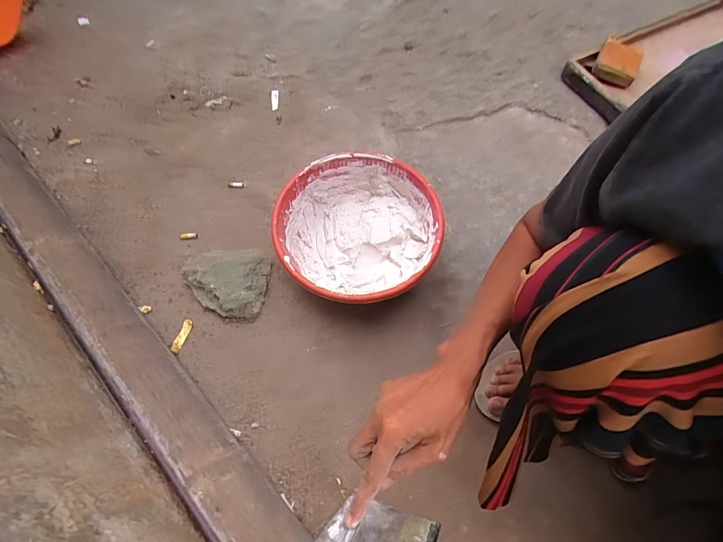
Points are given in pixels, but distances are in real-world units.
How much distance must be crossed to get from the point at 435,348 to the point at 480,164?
15.44 inches

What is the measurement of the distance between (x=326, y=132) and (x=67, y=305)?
546 millimetres

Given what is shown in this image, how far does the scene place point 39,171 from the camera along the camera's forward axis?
72.5 cm

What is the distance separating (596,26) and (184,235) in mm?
1109

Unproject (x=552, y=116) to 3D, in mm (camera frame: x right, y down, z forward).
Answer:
(414, -334, 798)

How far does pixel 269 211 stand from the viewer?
68.6cm

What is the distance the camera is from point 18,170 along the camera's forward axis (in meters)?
0.65

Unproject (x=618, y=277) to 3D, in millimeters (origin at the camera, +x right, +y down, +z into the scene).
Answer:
(137, 3, 198)

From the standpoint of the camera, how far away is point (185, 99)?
0.83m

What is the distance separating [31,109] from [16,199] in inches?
13.16

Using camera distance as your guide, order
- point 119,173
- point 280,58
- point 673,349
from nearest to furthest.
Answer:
point 673,349 < point 119,173 < point 280,58

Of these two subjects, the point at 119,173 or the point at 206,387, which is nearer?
the point at 206,387

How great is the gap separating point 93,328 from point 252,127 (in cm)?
48.6

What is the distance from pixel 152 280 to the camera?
0.63m

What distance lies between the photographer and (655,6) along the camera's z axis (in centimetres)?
98.6

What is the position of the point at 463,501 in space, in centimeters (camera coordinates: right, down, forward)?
(13.6, 30.9, 49.5)

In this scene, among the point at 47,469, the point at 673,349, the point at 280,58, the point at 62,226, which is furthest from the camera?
the point at 280,58

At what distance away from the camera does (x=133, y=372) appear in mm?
482

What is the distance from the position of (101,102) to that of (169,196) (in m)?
0.33

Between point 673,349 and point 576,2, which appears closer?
point 673,349

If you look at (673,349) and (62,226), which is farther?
(62,226)

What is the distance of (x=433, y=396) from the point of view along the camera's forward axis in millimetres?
328

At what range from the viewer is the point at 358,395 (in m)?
0.55
